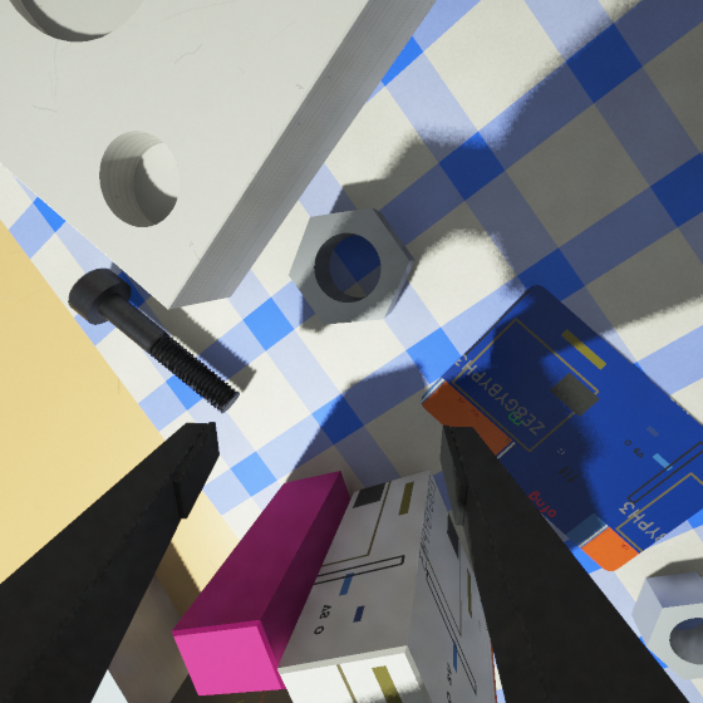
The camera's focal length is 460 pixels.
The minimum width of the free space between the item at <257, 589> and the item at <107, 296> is 35mm.
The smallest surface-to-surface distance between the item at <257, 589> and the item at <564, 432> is 39mm.
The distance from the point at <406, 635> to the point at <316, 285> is 92mm.
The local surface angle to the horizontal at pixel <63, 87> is 0 degrees.
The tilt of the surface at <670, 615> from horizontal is 0 degrees.
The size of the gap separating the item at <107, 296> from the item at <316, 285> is 43mm.
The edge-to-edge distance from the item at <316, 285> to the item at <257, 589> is 56mm.
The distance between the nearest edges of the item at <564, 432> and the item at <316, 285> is 27mm.
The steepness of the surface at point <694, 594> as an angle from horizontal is 90 degrees.
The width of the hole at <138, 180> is 24mm.
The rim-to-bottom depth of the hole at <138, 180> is 14mm.
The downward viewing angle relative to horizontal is 72 degrees.
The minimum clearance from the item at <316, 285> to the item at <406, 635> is 56mm.
